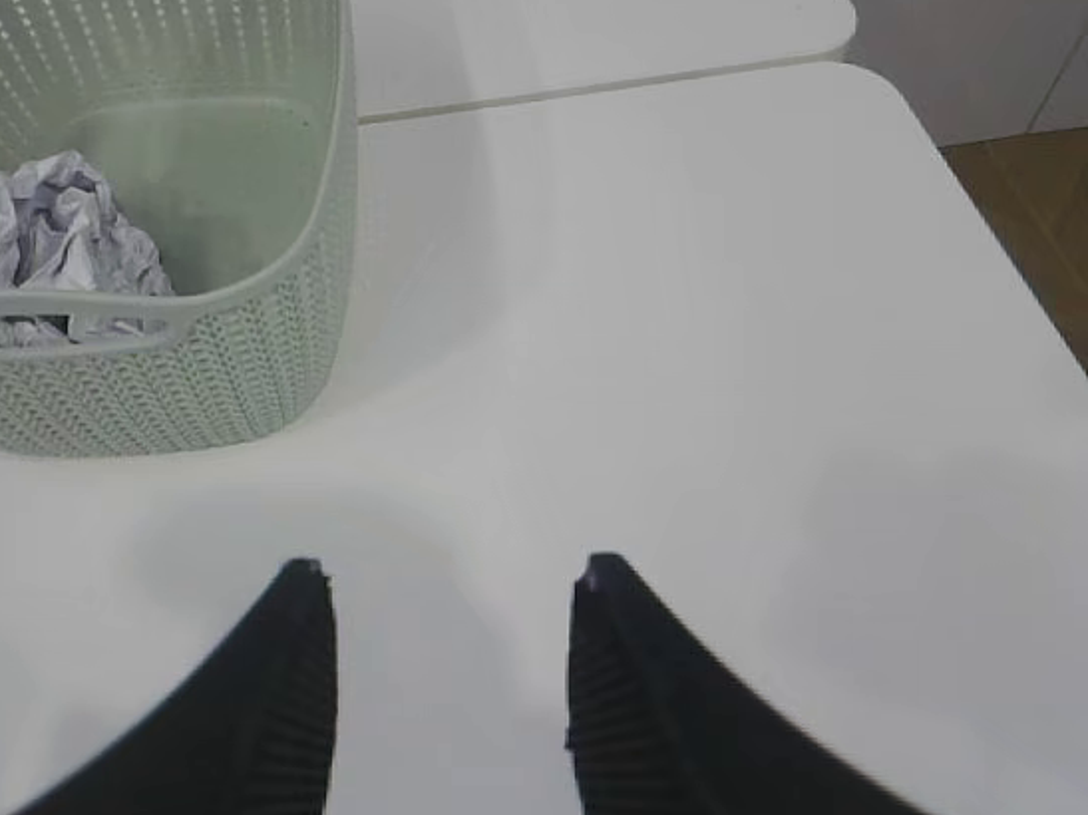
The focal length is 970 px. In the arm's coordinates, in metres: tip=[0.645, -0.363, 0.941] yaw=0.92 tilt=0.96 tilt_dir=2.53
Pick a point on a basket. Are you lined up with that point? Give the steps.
Basket: at (183, 60)
Where the gripper would land, going straight down: (465, 785)
Error right in the picture ≈ -0.112 m
Error up in the picture ≈ 0.286 m
Picture right, in the arm's axes = (cos(yaw), sin(yaw)) = (cos(0.92), sin(0.92)) = (0.606, 0.796)
Picture up, in the arm's axes = (-sin(yaw), cos(yaw)) = (-0.796, 0.606)
Move = error right · picture right + error up · picture up = -0.112 · (0.606, 0.796) + 0.286 · (-0.796, 0.606) = (-0.296, 0.084) m
Target = tip + move = (0.645, -0.363) + (-0.296, 0.084) = (0.349, -0.279) m
Distance to move = √((-0.296)² + 0.084²) = 0.308 m
Lined up (within 0.02 m)? 0.308 ≥ 0.02, so no
